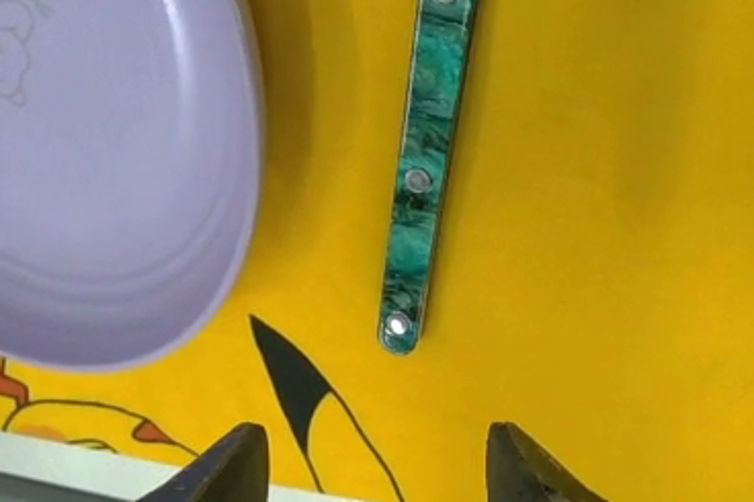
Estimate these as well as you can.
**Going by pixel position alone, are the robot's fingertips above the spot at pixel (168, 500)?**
Yes.

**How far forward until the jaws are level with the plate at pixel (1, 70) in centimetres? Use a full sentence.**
The fingertips would come level with the plate after a forward move of 12cm.

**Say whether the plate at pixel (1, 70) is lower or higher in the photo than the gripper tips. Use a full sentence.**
In the photo, the plate at pixel (1, 70) appears higher than the gripper tips.

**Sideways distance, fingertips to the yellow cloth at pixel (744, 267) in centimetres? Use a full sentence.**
The horizontal offset in the image from the tool tip to the yellow cloth is 8cm to the right.

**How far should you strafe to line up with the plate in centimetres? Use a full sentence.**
The lateral shift required before the jaws line up with the plate is 11cm to the left.

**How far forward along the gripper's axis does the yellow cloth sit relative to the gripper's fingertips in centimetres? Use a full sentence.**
The axial distance from the jaws to the yellow cloth is 5cm.

